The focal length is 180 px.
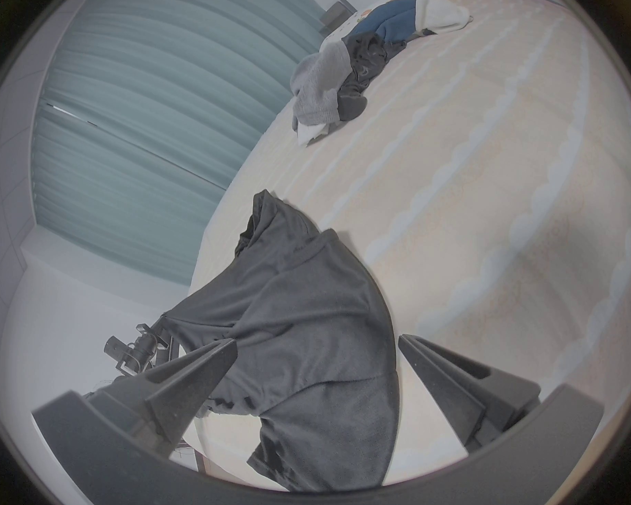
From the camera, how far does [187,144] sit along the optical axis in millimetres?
1085

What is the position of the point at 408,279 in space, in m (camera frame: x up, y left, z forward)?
(-0.020, -0.069, 0.121)

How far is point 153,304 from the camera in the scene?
1697mm

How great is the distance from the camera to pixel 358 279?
14.5cm

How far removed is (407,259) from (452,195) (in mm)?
62

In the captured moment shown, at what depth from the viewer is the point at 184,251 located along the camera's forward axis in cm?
178.8

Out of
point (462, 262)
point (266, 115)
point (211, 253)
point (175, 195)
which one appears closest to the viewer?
point (462, 262)

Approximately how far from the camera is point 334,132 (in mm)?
280

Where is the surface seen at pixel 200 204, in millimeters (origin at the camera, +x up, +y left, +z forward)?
(461, 1101, 1482)

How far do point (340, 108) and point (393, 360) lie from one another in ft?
1.11

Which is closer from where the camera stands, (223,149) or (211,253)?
(211,253)

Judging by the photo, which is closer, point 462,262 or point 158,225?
point 462,262

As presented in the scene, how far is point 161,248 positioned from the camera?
1.66 m

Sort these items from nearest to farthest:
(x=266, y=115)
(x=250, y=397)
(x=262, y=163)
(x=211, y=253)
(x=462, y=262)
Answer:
(x=462, y=262) < (x=250, y=397) < (x=262, y=163) < (x=211, y=253) < (x=266, y=115)

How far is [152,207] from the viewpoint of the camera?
1312mm

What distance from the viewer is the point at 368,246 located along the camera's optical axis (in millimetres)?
157

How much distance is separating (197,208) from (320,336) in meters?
1.84

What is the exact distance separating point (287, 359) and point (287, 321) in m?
0.04

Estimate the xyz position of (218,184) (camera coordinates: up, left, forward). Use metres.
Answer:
(0.615, 0.870, 1.412)

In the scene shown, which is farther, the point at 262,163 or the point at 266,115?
the point at 266,115

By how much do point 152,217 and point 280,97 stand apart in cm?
164.5

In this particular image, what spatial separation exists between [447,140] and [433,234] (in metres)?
0.10

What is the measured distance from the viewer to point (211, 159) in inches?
48.96
